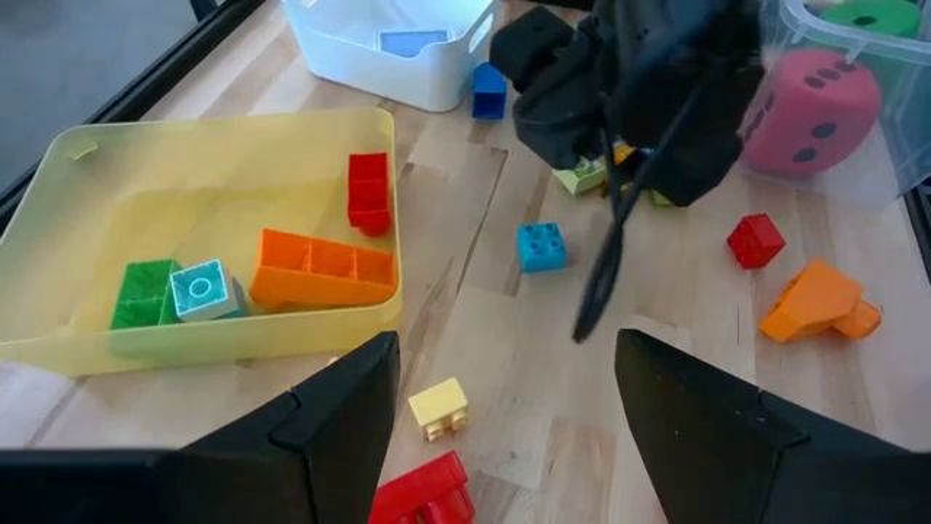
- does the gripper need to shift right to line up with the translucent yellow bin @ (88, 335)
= nope
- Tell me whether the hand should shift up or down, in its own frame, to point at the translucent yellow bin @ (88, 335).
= down
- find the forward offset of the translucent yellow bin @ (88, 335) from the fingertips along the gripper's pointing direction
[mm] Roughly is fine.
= 143
